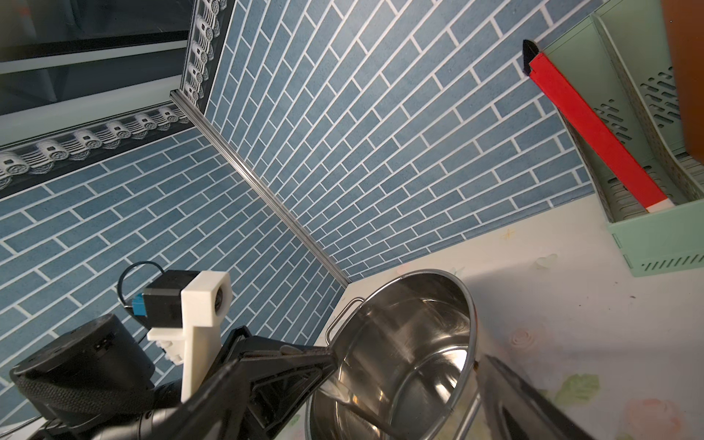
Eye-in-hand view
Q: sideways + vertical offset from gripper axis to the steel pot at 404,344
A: It's 8.9 centimeters to the right and 29.7 centimeters down in the gripper's frame.
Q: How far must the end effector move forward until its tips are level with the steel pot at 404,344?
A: Still 25.9 centimeters.
